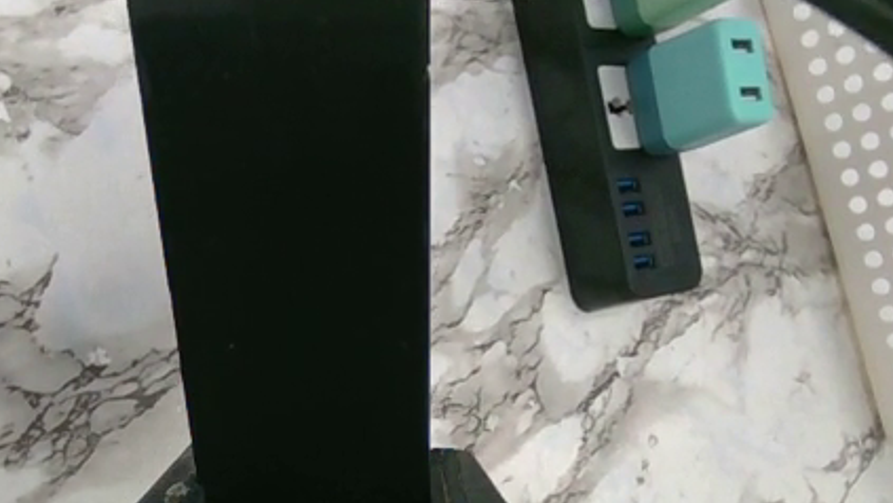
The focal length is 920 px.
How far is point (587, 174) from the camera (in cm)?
36.7
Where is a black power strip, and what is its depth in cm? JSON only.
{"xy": [623, 216], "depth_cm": 36.2}
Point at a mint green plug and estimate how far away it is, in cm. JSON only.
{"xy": [697, 79], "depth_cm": 34.2}
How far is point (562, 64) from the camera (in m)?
0.368
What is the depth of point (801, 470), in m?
0.463
